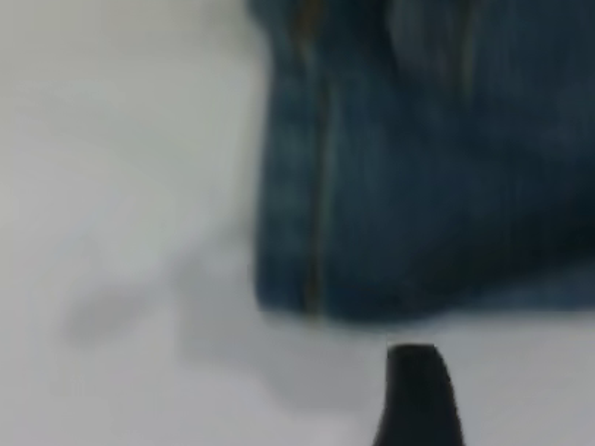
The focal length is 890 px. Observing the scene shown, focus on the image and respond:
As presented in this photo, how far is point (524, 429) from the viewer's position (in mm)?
210

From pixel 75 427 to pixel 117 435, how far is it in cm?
1.0

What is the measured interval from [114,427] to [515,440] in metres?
0.09

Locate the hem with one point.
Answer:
(309, 282)

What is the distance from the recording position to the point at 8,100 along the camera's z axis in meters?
0.21

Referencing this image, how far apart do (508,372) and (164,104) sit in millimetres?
102

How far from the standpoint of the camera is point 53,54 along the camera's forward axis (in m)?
0.21

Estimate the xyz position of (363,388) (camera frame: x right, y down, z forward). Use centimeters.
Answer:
(1.6, 3.9, 21.2)

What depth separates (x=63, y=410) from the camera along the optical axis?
214mm

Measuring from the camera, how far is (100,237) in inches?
8.35

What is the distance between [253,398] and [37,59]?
95 millimetres

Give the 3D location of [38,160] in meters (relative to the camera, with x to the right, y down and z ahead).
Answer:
(-0.061, -0.015, 0.212)

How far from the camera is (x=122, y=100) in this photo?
0.692ft

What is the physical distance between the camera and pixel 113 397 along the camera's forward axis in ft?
0.70

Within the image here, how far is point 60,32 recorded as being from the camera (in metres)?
0.21
